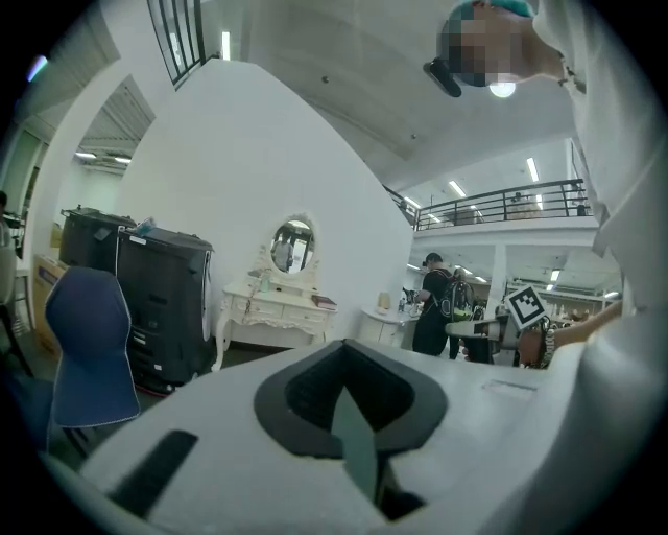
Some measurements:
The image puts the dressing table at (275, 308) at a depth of 4.0 ft.
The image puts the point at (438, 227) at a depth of 11.8 ft.
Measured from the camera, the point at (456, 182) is 14.9 ft away.
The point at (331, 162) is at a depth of 5.6 ft.
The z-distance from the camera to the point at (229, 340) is 4.5 ft.
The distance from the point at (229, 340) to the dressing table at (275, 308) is 2.5 ft.
